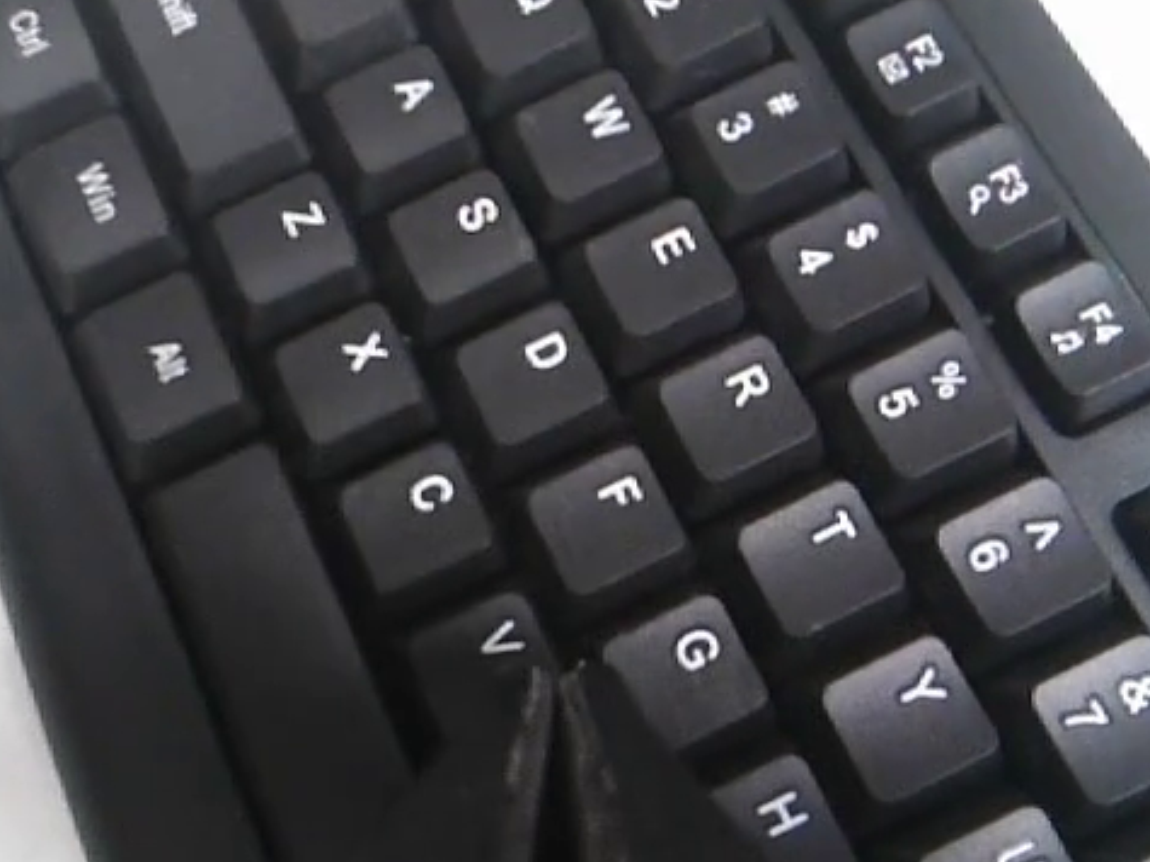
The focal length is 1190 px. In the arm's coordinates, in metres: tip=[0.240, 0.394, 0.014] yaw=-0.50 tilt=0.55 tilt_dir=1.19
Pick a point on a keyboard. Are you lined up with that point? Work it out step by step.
Keyboard: pixel (725, 325)
Where the gripper would land: (556, 811)
Gap right in the image ≈ 0.019 m
Gap up in the image ≈ 0.056 m
Image right, in the arm's axes = (cos(yaw), sin(yaw)) = (cos(-0.50), sin(-0.50)) = (0.878, -0.479)
Image up, in the arm's axes = (-sin(yaw), cos(yaw)) = (0.479, 0.878)
Move = gap right × image right + gap up × image up = 0.019 × (0.878, -0.479) + 0.056 × (0.479, 0.878) = (0.044, 0.040) m
Target = tip + move = (0.240, 0.394) + (0.044, 0.040) = (0.284, 0.434) m
Length of the move = √(0.044² + 0.040²) = 0.059 m
Lined up (within 0.02 m)? 0.059 ≥ 0.02, so no
